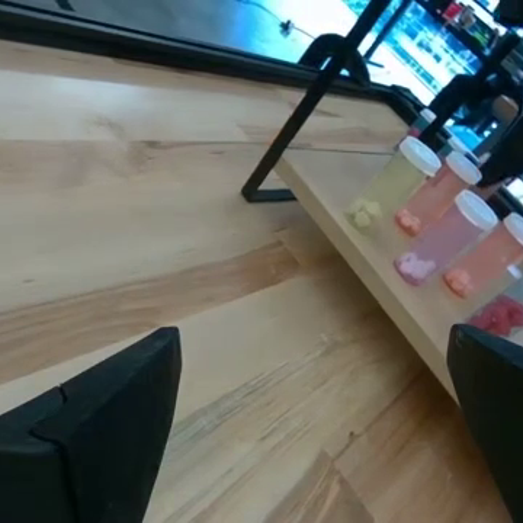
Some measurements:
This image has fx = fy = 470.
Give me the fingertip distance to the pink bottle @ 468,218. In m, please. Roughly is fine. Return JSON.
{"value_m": 0.19}
